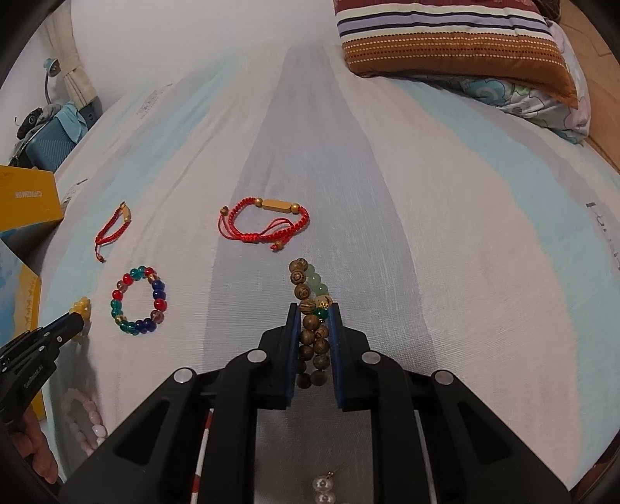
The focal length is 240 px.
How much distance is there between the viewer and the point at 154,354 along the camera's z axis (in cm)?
13.2

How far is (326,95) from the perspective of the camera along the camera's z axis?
0.399m

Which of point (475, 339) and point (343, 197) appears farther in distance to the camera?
point (343, 197)

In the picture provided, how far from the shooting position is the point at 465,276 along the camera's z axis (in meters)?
0.152

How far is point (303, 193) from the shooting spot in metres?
0.213

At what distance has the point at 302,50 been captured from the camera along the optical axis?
64.0 centimetres

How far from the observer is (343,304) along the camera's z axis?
149 mm

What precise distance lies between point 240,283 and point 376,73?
2.091 feet

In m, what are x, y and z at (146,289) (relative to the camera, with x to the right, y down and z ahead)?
(-0.145, 0.031, 0.163)

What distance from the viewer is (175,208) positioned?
219mm

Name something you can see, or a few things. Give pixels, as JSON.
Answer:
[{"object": "brown wooden bead bracelet", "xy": [306, 289]}, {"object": "yellow beads", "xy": [81, 306]}]

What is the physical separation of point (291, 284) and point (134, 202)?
0.255 metres

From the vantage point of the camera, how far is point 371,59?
0.451 metres

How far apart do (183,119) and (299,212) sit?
45.7cm

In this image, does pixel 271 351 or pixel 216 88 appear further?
pixel 216 88

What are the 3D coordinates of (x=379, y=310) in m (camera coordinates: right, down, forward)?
(0.040, 0.037, 0.145)

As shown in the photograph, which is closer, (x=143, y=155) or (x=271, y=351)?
(x=271, y=351)

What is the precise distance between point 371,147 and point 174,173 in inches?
10.13
